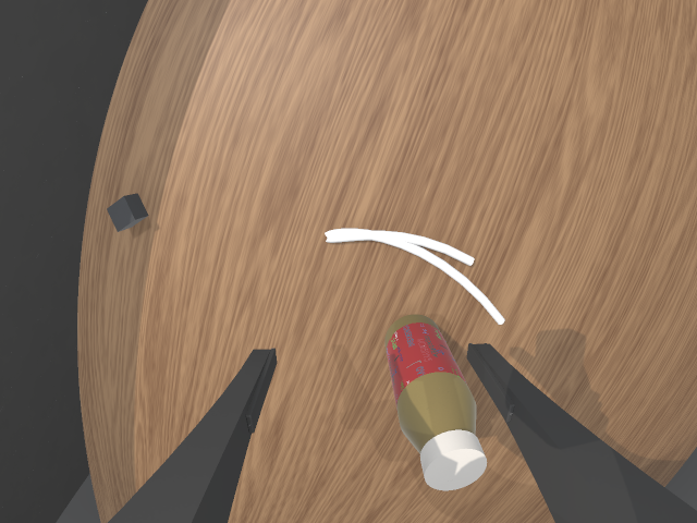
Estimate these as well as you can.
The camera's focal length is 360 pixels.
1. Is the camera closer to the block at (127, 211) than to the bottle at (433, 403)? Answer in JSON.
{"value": false}
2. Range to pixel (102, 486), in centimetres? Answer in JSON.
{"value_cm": 33.7}
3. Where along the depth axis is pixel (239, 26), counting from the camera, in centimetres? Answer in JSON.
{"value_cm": 20.9}
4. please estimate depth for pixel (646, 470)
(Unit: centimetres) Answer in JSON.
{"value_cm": 33.8}
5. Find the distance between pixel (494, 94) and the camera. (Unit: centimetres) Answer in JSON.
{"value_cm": 22.2}
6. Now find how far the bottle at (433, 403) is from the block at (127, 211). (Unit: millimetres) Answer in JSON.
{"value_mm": 234}
